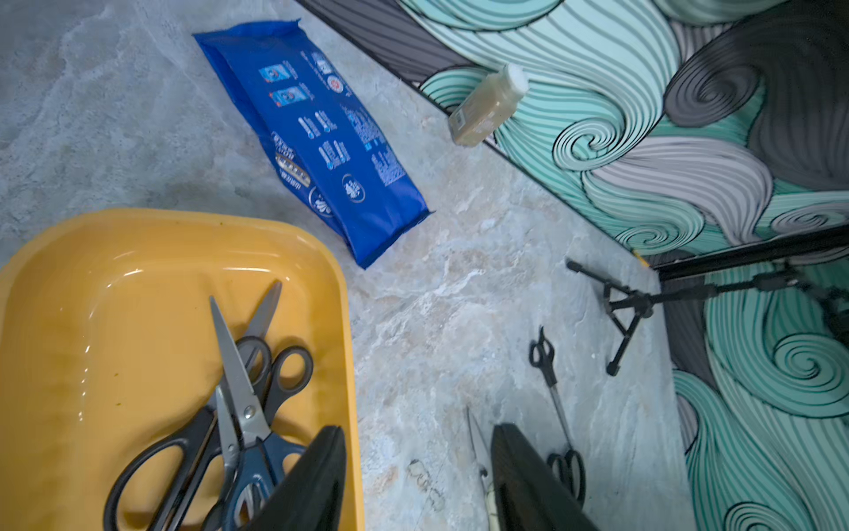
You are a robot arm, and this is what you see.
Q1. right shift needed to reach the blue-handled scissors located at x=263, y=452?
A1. no

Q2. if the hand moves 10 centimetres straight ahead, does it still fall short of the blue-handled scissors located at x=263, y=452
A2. no

